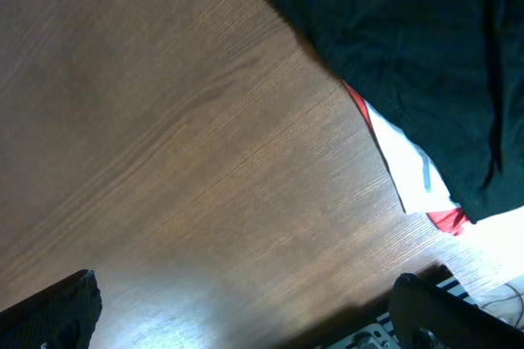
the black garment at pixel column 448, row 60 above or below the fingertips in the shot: Above.
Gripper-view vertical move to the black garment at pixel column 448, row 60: Up.
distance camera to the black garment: 28.9 centimetres.
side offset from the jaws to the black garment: Right: 18.6 centimetres.
